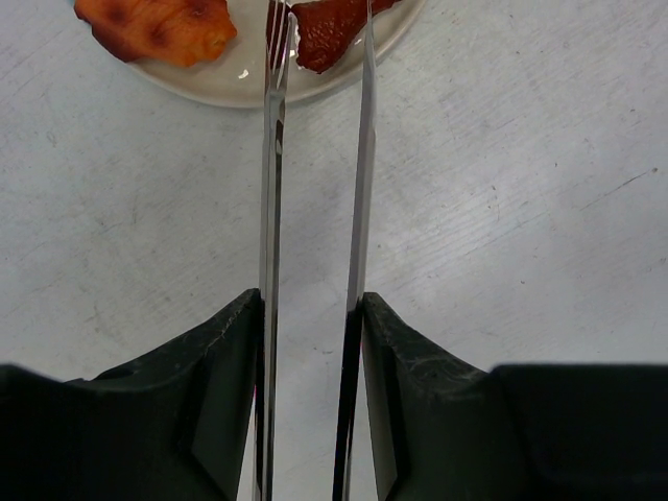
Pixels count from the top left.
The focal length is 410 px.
Work out how far left or right the plate at (231,82) is from the claw. Measure in centimetres. Digits only. Positive means right. -4.5
Is the robot's tool lined up with the brown slice at (177,31), allowing 4cm of error? no
